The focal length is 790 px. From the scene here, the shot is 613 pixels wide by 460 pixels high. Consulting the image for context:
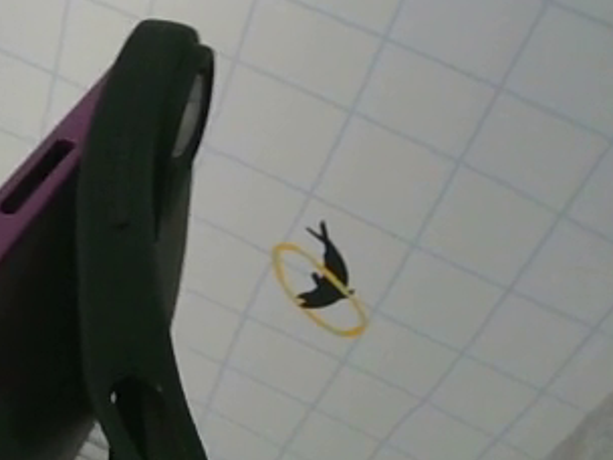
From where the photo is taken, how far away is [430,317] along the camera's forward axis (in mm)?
673

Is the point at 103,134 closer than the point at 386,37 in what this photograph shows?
Yes

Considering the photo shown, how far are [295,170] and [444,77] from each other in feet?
0.447

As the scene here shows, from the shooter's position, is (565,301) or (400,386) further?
(400,386)

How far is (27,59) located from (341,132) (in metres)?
0.266

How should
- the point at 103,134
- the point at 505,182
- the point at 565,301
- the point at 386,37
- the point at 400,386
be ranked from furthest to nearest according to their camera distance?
the point at 400,386 → the point at 565,301 → the point at 505,182 → the point at 386,37 → the point at 103,134

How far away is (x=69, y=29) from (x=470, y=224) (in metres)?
0.345

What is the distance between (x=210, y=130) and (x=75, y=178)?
1.729 feet

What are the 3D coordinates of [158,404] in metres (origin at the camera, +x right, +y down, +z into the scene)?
(-0.016, 0.019, 0.085)

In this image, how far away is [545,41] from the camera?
0.532m

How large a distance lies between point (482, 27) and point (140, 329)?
1.598 ft

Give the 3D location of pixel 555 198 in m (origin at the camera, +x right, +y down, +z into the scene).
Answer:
(0.174, -0.022, 0.589)

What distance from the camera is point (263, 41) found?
22.70 inches

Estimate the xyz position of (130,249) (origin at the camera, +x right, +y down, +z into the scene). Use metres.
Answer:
(-0.022, 0.002, 0.097)

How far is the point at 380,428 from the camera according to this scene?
75.9 centimetres

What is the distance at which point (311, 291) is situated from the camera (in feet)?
2.262

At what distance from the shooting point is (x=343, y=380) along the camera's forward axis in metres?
0.737

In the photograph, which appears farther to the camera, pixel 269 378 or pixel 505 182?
pixel 269 378

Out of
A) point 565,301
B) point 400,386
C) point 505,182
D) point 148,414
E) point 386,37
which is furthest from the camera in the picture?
point 400,386

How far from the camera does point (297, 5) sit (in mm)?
557

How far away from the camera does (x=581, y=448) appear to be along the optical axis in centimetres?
64.5

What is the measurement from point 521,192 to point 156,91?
0.503 m

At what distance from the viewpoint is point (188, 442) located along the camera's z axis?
3.25 inches
